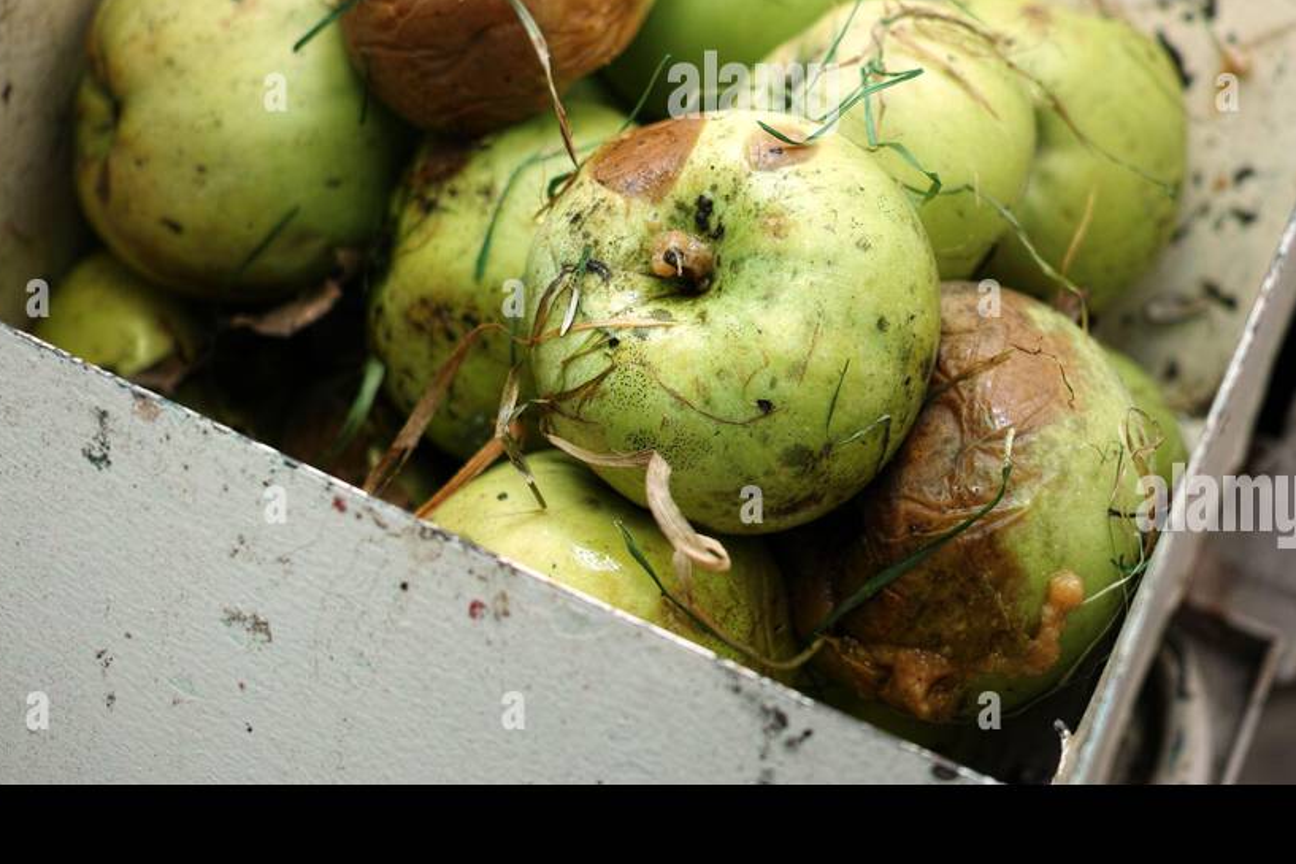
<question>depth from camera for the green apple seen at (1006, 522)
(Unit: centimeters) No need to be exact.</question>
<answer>approx. 53 cm</answer>
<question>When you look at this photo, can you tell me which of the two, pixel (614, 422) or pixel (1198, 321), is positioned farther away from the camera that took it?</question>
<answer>pixel (1198, 321)</answer>
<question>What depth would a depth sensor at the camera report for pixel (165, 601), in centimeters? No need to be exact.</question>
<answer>approx. 49 cm</answer>
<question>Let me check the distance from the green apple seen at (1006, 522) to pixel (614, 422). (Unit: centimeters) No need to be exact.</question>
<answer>approx. 8 cm</answer>
